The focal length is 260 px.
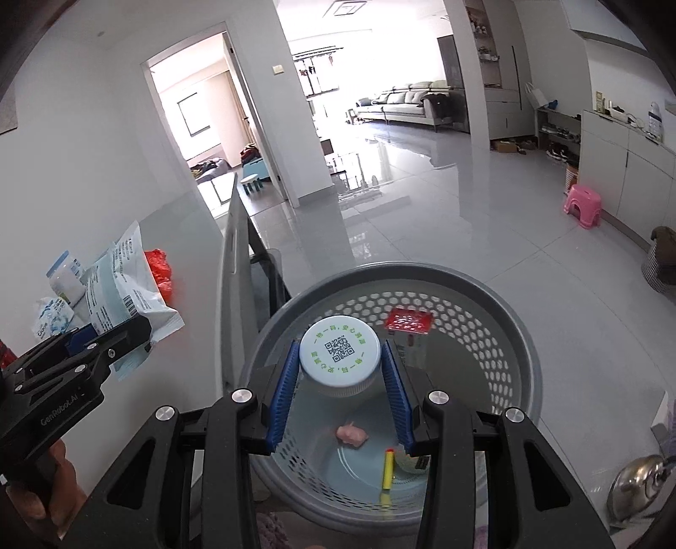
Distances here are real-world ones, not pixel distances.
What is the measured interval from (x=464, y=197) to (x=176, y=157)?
2406 millimetres

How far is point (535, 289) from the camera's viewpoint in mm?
998

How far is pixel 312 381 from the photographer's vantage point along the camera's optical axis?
109 mm

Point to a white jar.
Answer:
(64, 277)

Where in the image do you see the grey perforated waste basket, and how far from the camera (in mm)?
[495, 300], 206 mm

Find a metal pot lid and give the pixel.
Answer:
[638,490]

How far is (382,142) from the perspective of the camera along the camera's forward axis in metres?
3.44

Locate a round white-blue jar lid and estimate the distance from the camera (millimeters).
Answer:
[339, 354], 114 millimeters

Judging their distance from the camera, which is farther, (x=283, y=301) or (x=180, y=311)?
(x=283, y=301)

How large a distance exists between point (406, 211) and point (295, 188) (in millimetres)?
1066

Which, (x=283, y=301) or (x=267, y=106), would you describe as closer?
(x=283, y=301)

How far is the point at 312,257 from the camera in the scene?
162.7 cm

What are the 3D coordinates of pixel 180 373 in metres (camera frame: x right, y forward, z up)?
(-0.159, 0.214, -0.085)

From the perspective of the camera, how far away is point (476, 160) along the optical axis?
7.441ft

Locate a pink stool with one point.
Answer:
(583, 205)

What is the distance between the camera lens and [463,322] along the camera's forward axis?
0.26 m

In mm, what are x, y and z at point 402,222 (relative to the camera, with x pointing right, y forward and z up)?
(425, 1681, 444)

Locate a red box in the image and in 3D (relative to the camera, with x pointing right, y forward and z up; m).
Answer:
[409, 319], at (0.079, 0.286, -0.035)

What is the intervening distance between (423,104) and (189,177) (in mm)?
3719

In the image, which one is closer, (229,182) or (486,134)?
(229,182)

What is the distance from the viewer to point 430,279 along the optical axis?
26.4 cm

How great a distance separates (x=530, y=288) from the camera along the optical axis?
3.318 ft

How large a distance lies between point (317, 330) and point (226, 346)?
17.7cm
